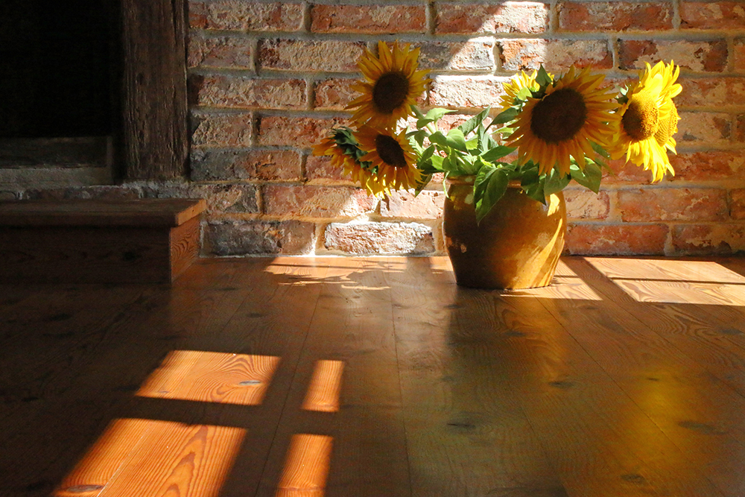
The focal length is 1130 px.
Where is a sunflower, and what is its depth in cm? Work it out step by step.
Location: (649, 121)
Opposite edges: (652, 179), (659, 62)
Apparent span = sqrt((659 - 652)^2 + (179 - 62)^2) = 117 px
Physical span ≈ 18.7 cm
Depth = focal length * physical span / apparent span = 1130 * 18.7 / 117 = 180.6 cm
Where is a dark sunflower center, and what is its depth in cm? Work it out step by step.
Location: (559, 115)
Opposite edges: (535, 135), (582, 97)
Apparent span = sqrt((582 - 535)^2 + (135 - 97)^2) = 60 px
Physical span ≈ 9.1 cm
Depth = focal length * physical span / apparent span = 1130 * 9.1 / 60 = 171.4 cm
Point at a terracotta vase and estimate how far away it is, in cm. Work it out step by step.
Location: (503, 238)
Opposite edges: (444, 229), (563, 247)
Apparent span = sqrt((563 - 444)^2 + (247 - 229)^2) = 120 px
Physical span ≈ 20.4 cm
Depth = focal length * physical span / apparent span = 1130 * 20.4 / 120 = 192.1 cm
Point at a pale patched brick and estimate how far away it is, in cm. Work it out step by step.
Location: (554, 54)
Opposite edges: (501, 53), (612, 56)
Apparent span = sqrt((612 - 501)^2 + (56 - 53)^2) = 111 px
Physical span ≈ 22.3 cm
Depth = focal length * physical span / apparent span = 1130 * 22.3 / 111 = 227.0 cm
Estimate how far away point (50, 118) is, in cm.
227.9
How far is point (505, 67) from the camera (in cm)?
226.7
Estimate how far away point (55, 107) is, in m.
2.279
